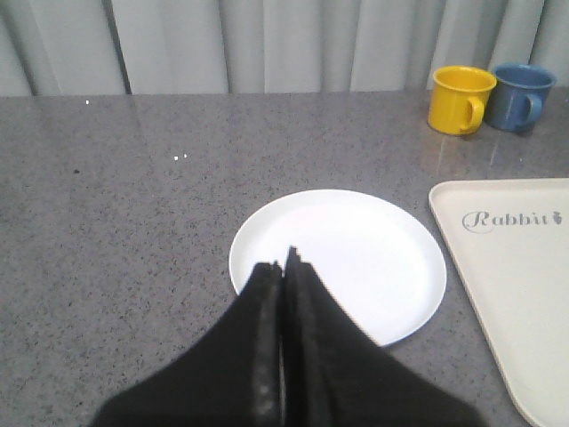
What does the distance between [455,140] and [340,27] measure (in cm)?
23.4

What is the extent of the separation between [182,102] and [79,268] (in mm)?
338

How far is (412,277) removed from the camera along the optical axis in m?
0.38

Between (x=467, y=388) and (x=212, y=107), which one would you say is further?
(x=212, y=107)

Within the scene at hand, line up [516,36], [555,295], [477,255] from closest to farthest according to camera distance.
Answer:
[555,295]
[477,255]
[516,36]

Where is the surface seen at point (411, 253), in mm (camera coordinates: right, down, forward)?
(116, 55, 403)

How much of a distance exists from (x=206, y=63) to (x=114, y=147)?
19.1cm

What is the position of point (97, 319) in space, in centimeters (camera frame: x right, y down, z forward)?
(-15.3, 10.2, 35.7)

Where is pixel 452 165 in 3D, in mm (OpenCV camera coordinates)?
(199, -33, 520)

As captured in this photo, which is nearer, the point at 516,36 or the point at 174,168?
the point at 174,168

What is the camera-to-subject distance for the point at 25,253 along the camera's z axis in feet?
1.37

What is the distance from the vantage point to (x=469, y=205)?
18.00 inches

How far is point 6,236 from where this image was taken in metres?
0.44

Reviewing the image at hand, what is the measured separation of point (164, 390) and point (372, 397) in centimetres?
2.9

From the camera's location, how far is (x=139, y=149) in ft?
1.84

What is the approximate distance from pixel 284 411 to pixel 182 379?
0.04 metres

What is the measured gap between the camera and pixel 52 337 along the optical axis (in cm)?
34.4

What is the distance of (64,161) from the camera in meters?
0.54

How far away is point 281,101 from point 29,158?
1.141 feet

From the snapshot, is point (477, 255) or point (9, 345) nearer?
point (9, 345)

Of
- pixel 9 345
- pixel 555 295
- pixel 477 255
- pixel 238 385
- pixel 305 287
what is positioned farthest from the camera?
pixel 477 255

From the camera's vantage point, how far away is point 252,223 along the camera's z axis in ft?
1.39

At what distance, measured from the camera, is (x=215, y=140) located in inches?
22.77
